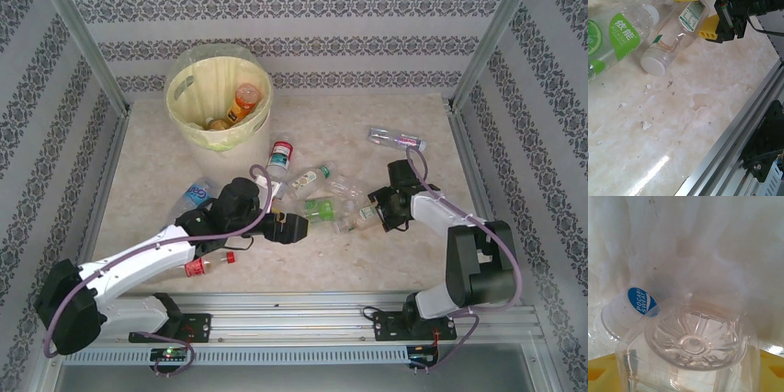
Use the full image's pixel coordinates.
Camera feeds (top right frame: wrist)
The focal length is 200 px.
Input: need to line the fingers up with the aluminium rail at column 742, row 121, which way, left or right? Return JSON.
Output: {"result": "right"}
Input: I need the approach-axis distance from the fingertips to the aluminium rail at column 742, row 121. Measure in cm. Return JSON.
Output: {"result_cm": 25.1}
